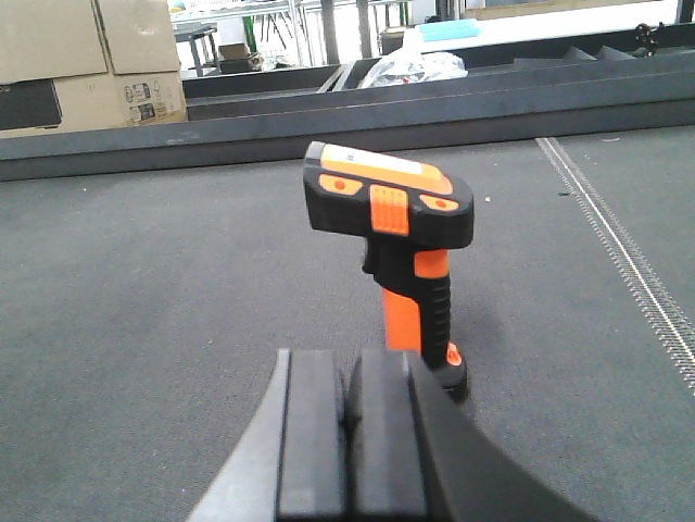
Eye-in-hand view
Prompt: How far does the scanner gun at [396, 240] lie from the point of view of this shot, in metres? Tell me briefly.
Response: Looking through the camera, the scanner gun at [396, 240] is about 0.301 metres away.

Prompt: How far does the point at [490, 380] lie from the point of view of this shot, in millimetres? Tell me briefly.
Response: The point at [490, 380] appears at a camera distance of 388 millimetres.

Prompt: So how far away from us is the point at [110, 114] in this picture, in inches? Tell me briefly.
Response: The estimated depth of the point at [110, 114] from the camera is 36.2 inches.

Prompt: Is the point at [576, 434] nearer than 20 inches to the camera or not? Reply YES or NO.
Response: YES

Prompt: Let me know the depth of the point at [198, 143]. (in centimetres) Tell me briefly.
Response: From the lens, the point at [198, 143] is about 89.1 centimetres away.

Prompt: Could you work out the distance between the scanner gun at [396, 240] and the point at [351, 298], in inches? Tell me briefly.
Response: The estimated distance from the point at [351, 298] to the scanner gun at [396, 240] is 8.2 inches.

